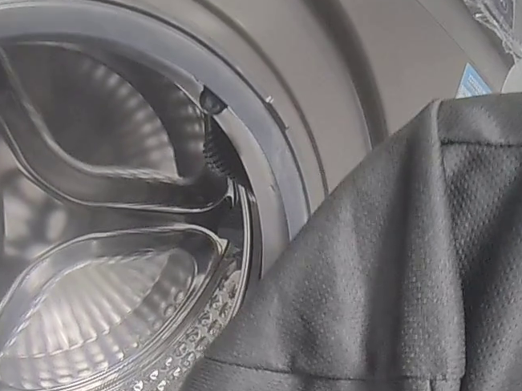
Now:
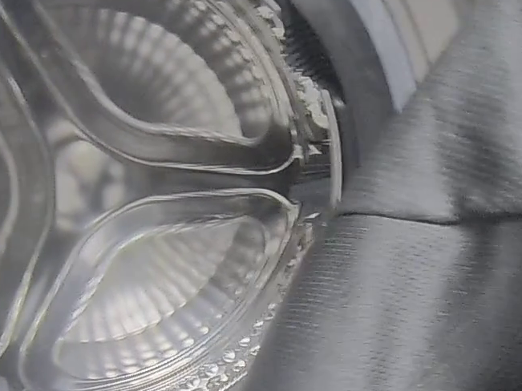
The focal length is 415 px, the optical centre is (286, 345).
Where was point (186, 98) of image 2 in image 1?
[129, 139]
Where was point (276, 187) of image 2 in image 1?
[206, 223]
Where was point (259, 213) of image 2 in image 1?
[189, 246]
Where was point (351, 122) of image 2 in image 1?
[258, 218]
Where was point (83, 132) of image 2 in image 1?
[31, 174]
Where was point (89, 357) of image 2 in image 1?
[26, 369]
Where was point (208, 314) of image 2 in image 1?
[139, 331]
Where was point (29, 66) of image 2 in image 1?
out of view
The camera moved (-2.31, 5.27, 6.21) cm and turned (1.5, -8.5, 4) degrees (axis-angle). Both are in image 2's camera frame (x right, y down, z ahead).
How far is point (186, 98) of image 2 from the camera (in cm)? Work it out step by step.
In image 1: (129, 139)
Lens distortion: too large to triangulate
Depth by eye: about 41.0 cm
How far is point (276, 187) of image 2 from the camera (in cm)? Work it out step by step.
In image 1: (206, 223)
Lens distortion: too large to triangulate
Depth by eye: about 50.6 cm
